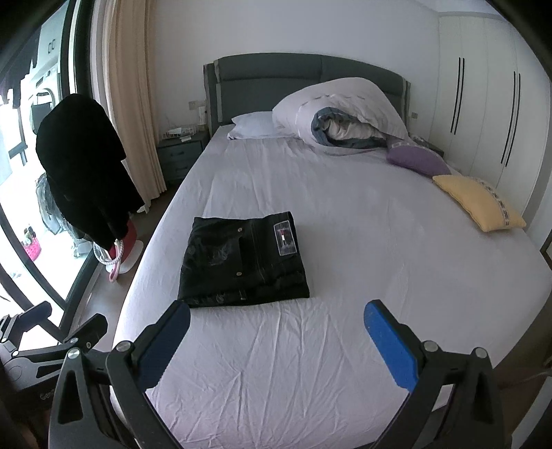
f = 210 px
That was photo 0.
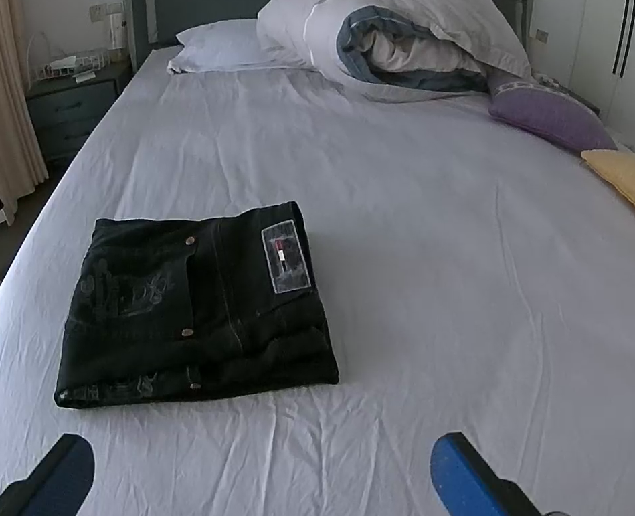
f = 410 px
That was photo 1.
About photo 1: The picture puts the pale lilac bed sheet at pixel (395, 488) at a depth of 12.0 inches.
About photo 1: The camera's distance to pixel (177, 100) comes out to 40.1 inches.
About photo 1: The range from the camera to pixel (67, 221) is 21.6 inches.
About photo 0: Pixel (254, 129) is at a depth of 56.8 inches.
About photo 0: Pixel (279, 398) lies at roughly 10.3 inches from the camera.
